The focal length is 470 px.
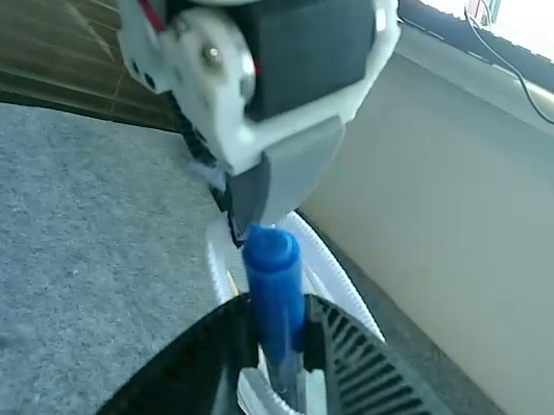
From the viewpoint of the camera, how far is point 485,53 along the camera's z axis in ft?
1.418

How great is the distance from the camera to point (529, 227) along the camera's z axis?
432 mm

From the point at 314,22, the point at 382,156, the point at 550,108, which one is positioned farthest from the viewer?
the point at 382,156

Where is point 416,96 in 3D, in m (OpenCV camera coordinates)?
(0.158, -0.126, 0.526)

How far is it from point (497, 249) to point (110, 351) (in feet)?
1.182

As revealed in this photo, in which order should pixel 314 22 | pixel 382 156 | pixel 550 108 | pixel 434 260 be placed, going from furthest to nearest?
pixel 382 156 → pixel 434 260 → pixel 550 108 → pixel 314 22

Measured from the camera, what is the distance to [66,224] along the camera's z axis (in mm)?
413

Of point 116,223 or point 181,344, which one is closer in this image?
point 181,344

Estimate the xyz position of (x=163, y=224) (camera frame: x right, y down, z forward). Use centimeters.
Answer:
(-11.3, 1.7, 47.7)

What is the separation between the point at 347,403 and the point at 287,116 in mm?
62

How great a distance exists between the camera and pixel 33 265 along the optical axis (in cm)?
35.7

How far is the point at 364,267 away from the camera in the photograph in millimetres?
575

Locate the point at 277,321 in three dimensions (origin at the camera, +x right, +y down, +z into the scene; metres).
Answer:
(0.000, 0.028, 0.116)

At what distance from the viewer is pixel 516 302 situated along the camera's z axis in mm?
440

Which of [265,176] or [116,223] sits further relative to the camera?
[116,223]

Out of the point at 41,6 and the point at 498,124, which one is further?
the point at 41,6

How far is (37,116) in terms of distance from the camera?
0.564m

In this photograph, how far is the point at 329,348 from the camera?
105 millimetres

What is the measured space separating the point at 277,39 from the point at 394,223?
476 millimetres

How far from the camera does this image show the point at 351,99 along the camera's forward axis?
0.114m

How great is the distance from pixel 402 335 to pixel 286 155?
41.8 cm

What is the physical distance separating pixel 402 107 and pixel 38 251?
39.8 centimetres

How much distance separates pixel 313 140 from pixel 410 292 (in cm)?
44.9
